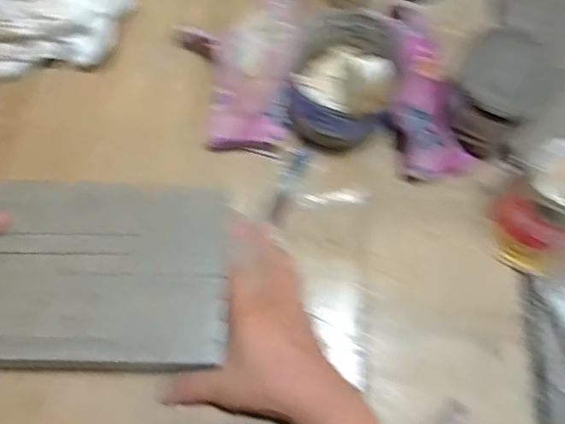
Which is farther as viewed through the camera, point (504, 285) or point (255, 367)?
point (504, 285)

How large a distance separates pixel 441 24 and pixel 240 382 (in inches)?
15.71

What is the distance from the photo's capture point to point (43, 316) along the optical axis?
0.361 m

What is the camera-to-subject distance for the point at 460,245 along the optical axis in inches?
17.37

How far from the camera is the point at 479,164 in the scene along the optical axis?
18.68 inches

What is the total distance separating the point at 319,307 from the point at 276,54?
0.261 metres

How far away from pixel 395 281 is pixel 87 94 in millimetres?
355

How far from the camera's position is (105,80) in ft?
1.677

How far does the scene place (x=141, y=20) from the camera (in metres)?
0.531

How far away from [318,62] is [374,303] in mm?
233

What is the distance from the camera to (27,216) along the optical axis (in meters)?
0.391

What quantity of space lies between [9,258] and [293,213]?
23.8cm

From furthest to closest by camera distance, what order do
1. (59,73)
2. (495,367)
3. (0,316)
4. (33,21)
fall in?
(59,73) → (33,21) → (495,367) → (0,316)

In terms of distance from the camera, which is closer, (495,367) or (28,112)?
(495,367)

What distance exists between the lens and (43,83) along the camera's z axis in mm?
501

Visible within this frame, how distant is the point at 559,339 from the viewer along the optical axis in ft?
1.393

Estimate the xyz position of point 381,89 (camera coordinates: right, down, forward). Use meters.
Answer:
(0.090, -0.113, 0.456)

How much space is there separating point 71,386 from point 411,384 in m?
0.269

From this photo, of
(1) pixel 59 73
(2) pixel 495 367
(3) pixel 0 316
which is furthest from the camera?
(1) pixel 59 73

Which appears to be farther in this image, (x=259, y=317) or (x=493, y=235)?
(x=493, y=235)

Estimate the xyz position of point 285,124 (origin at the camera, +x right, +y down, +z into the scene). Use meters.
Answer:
(0.002, -0.087, 0.488)

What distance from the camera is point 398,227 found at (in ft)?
1.485

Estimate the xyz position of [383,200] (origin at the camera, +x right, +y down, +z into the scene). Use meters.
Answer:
(0.092, -0.011, 0.465)
